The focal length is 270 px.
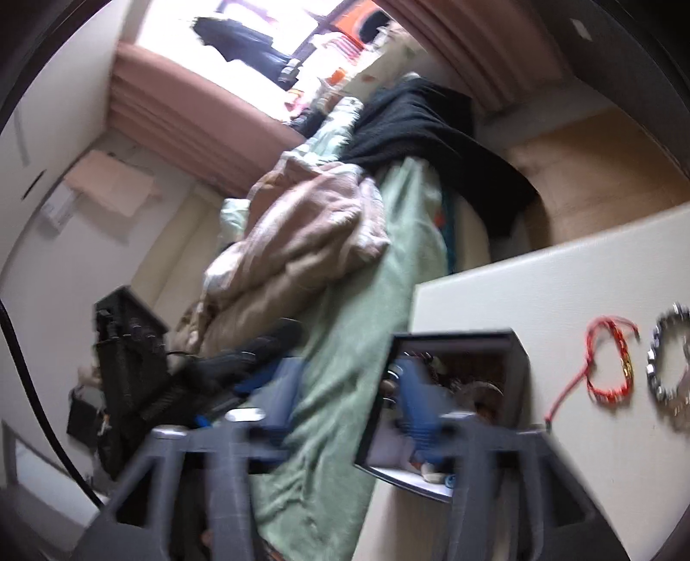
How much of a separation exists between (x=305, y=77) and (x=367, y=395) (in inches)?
100.54

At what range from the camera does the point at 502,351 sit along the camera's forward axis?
14.7cm

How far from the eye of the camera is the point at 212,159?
5.679 ft

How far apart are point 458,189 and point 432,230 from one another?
266 mm

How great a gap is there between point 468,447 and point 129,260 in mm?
2399

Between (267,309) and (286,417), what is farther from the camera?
(267,309)

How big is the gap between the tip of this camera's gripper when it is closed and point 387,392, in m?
0.090

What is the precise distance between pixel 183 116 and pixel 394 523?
7.528 ft

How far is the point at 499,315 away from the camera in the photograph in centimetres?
21.2

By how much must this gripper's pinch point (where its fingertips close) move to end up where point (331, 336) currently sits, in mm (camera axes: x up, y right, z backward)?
(-22, -27, -267)

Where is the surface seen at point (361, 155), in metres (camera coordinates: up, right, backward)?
(0.336, 0.030, -0.568)

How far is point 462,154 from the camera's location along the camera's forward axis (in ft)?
1.790

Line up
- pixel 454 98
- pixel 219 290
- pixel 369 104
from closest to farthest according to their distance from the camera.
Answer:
pixel 219 290
pixel 454 98
pixel 369 104

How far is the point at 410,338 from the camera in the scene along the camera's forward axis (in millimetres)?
211

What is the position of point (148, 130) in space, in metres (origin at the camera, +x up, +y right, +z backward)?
(1.399, -1.680, -1.416)

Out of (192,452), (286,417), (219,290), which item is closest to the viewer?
(192,452)

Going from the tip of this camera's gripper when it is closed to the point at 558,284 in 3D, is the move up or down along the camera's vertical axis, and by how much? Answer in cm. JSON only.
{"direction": "up", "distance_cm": 4.7}

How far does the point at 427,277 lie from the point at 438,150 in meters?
0.352

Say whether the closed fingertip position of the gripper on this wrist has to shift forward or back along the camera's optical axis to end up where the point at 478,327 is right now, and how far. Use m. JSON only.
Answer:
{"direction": "forward", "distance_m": 0.094}

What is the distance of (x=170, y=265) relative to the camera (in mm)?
1799

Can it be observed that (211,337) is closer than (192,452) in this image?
No

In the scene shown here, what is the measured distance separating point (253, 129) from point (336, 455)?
1.877 m

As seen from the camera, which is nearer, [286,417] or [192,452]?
[192,452]

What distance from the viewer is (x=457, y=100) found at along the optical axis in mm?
754

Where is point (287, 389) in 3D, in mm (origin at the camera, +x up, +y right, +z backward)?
(-36, -24, -97)

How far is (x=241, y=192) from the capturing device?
2.053 meters

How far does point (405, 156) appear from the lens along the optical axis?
0.516m
